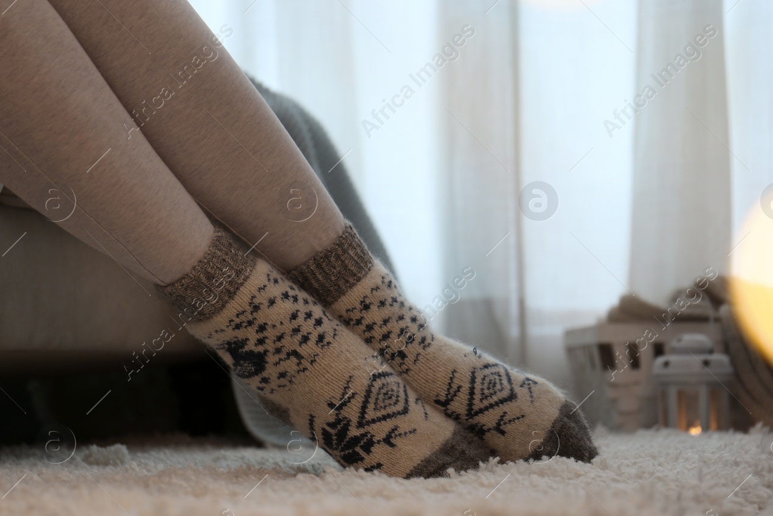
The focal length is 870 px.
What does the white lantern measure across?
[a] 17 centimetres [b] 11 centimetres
[b]
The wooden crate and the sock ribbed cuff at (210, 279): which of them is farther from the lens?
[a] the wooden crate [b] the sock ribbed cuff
[a]
